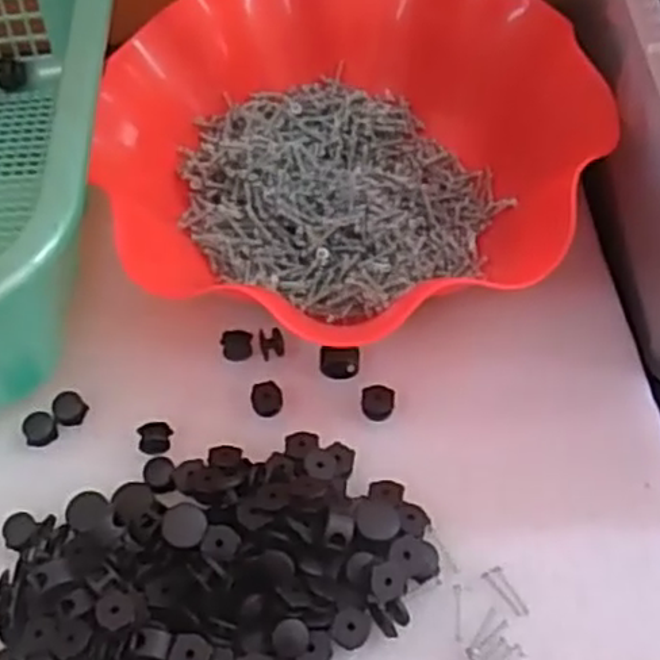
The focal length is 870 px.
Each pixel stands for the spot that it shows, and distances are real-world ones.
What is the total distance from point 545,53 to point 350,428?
19.0 centimetres

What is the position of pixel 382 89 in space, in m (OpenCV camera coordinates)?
(0.027, -0.125, 0.451)

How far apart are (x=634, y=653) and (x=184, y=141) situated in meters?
0.300

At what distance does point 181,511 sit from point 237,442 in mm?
43

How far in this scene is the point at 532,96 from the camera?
39.7 cm

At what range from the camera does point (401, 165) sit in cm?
43.1

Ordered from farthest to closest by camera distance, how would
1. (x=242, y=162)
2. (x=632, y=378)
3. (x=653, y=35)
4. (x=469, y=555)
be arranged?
(x=242, y=162), (x=632, y=378), (x=469, y=555), (x=653, y=35)

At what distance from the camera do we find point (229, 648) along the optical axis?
30.0 cm

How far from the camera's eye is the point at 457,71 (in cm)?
43.0

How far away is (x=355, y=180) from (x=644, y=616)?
0.211m

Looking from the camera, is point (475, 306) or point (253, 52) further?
point (253, 52)

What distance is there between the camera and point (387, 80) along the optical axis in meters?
0.450

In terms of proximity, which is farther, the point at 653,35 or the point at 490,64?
the point at 490,64

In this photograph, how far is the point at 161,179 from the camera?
1.370 feet

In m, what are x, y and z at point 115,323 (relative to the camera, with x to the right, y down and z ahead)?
(-0.095, -0.003, 0.381)

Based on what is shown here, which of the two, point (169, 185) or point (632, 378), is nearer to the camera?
point (632, 378)

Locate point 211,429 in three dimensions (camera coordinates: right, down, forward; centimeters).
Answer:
(-4.9, 4.1, 35.6)

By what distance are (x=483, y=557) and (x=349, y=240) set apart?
14.6cm

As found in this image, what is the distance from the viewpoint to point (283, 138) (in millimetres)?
418

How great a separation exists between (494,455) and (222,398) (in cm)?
11.4

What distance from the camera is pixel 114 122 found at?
419mm

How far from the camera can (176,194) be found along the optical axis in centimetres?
41.6

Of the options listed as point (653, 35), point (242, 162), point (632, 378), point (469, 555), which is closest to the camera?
point (653, 35)
